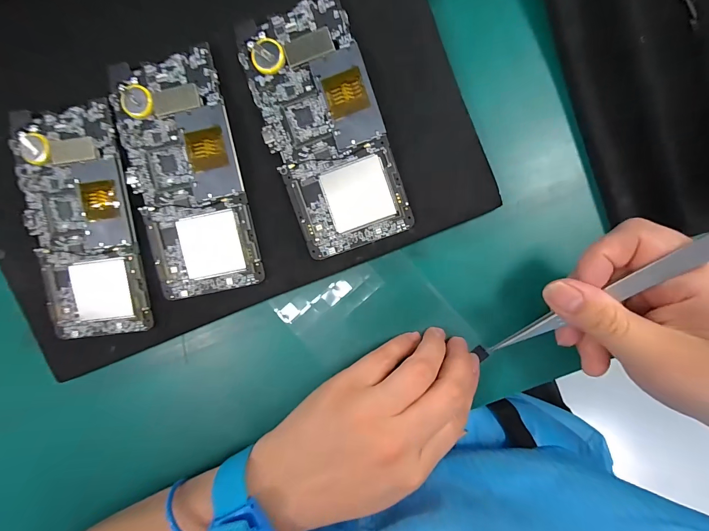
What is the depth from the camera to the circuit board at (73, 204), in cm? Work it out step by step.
Edges: (55, 112), (99, 336)
Real span across the view ≈ 15.5 cm
Span in the image = √((99 - 55)² + (336 - 112)²) = 228 px
Focal length ≈ 320 px
Distance from the camera = focal length × real span / span in the image = 320 × 15.5 / 228 = 21.8 cm
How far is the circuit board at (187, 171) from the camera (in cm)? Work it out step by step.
Edges: (156, 63), (211, 293)
Real span across the view ≈ 15.6 cm
Span in the image = √((211 - 156)² + (293 - 63)²) = 236 px
Distance from the camera = focal length × real span / span in the image = 320 × 15.6 / 236 = 21.2 cm
